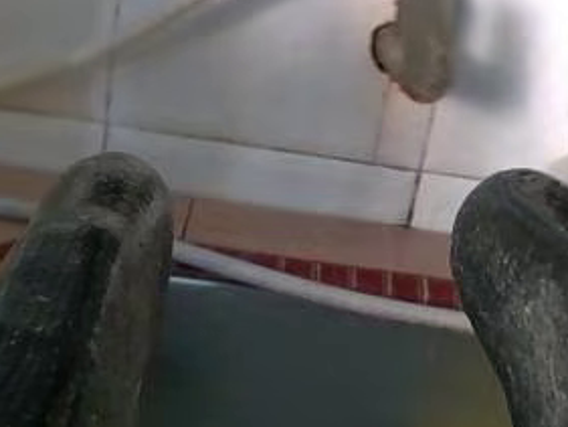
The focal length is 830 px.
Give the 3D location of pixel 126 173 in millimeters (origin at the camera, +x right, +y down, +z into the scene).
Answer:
(-18, -5, 94)

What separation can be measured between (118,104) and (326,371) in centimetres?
19.1

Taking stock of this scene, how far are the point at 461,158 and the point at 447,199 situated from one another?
0.088ft

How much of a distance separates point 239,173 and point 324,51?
8.9cm

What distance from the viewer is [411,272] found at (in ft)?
1.504

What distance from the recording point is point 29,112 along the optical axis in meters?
0.472

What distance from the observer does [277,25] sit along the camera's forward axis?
456 mm

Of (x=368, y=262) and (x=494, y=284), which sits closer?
(x=494, y=284)

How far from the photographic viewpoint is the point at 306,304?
1.399ft

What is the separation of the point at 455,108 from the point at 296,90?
0.311ft

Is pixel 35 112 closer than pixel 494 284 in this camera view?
No

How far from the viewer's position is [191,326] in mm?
430

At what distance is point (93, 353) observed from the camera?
0.213ft

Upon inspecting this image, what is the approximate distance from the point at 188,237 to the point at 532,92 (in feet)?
0.708

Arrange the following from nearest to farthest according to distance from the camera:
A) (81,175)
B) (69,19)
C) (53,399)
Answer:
(53,399), (81,175), (69,19)

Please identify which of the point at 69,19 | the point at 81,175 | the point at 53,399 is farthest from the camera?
the point at 69,19

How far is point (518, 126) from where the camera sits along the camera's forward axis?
19.11 inches

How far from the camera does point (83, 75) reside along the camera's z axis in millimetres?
464

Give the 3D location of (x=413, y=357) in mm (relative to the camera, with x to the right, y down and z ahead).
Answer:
(67, 74, 439)

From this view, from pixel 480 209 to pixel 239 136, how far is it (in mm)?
387

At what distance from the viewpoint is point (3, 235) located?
1.346 feet

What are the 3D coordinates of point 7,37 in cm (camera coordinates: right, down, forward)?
(-15.9, -10.0, 45.4)
